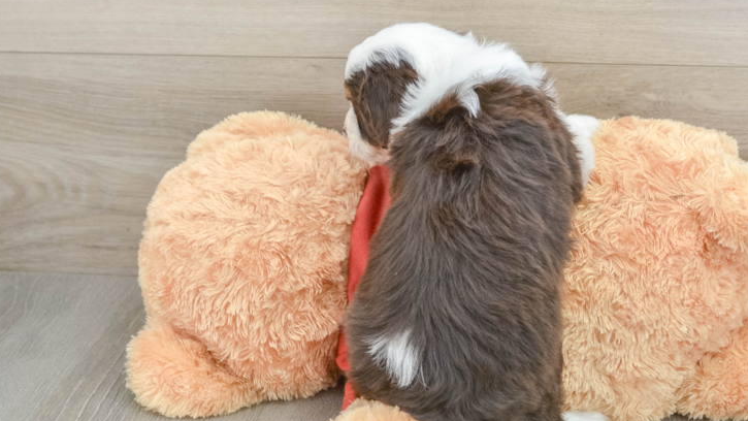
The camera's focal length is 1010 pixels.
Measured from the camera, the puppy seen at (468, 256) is 50.5 centimetres away.
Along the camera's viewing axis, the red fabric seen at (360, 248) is 58.5 centimetres out.
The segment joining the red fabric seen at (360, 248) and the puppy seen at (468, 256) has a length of 10.2 centimetres.
